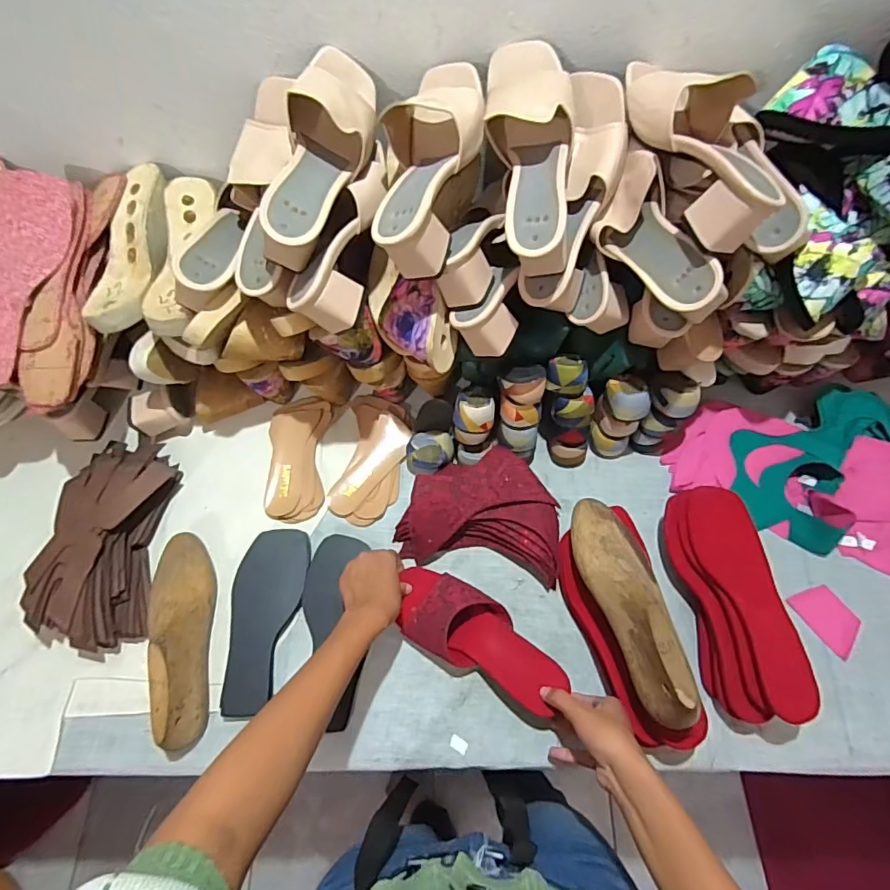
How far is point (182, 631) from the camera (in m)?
0.557
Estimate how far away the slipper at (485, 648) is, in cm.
57.8
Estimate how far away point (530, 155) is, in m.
0.475
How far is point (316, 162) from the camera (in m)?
0.479
